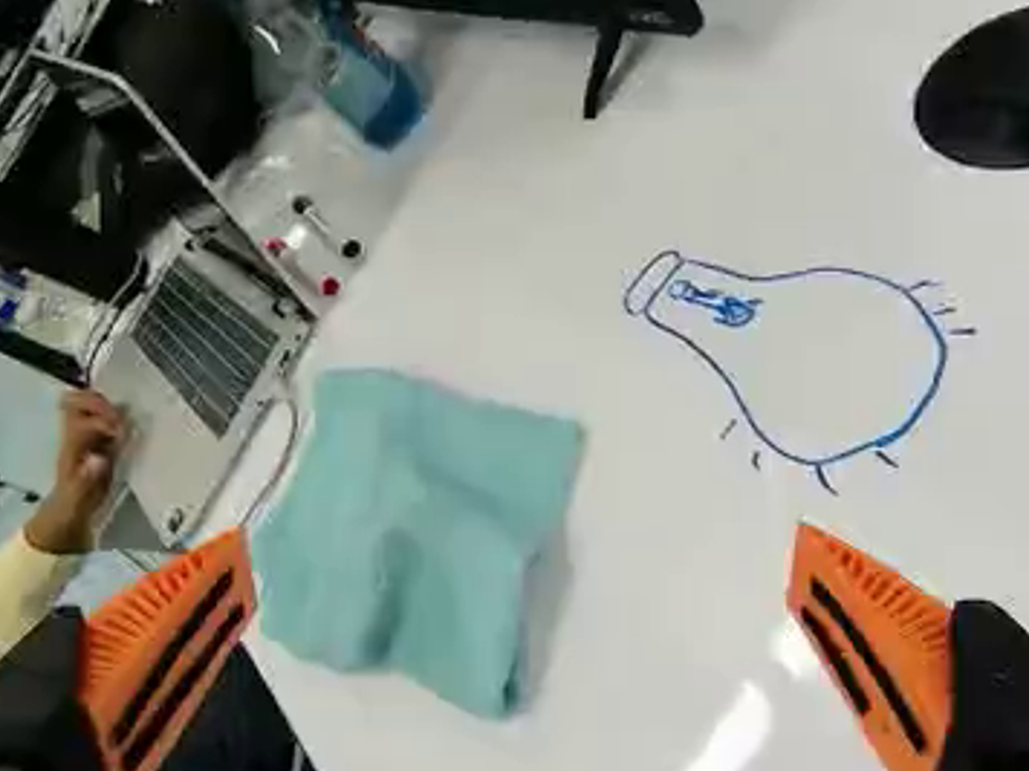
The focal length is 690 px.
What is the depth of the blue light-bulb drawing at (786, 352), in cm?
35.6
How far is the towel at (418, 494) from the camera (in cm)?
40.8
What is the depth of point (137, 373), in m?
0.72
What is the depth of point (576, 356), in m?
0.41
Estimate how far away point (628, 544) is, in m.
0.35
